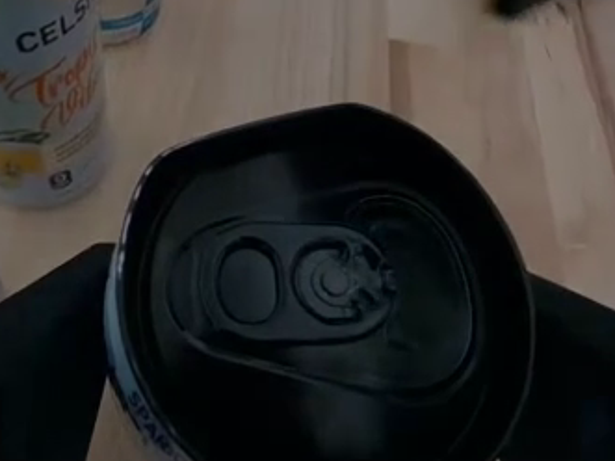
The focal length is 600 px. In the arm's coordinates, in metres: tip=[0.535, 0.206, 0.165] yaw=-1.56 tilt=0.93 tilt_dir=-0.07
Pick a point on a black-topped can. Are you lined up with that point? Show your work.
Black-topped can: pixel (318, 290)
Spot straight below the gripper: (299, 280)
Gap right in the picture: about -0.001 m
Gap up in the picture: about -0.010 m
Picture right, in the arm's axes = (cos(yaw), sin(yaw)) = (cos(-1.56), sin(-1.56)) = (0.011, -1.000)
Picture up, in the arm's axes = (-sin(yaw), cos(yaw)) = (1.000, 0.011)
Move = gap right * picture right + gap up * picture up = -0.001 * (0.011, -1.000) + (-0.010) * (1.000, 0.011) = (-0.010, 0.001) m
Target = tip + move = (0.535, 0.206) + (-0.010, 0.001) = (0.525, 0.207) m
Distance to move = sqrt((-0.010)^2 + 0.001^2) = 0.010 m
Lined up (within 0.02 m)? 0.010 < 0.02, so yes
